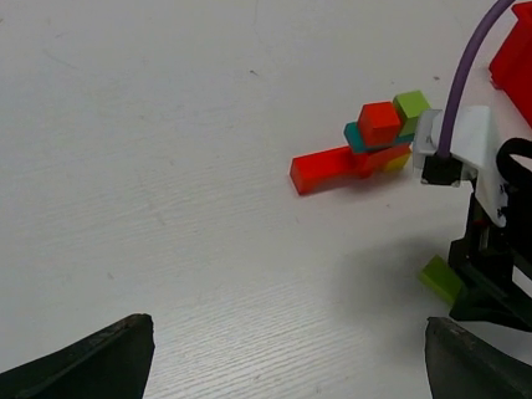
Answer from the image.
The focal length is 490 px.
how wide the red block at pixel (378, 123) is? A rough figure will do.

35 mm

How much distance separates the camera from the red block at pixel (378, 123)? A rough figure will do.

393 mm

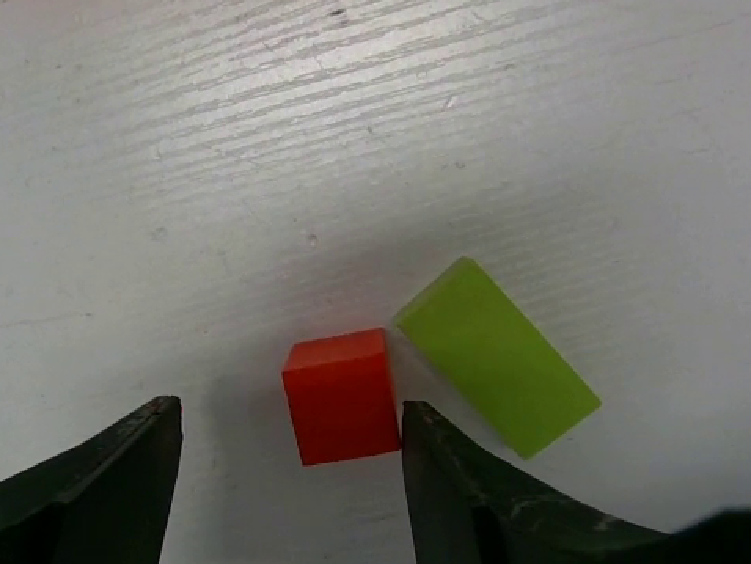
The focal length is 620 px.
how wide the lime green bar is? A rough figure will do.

24 mm

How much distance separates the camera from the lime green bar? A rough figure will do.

151 mm

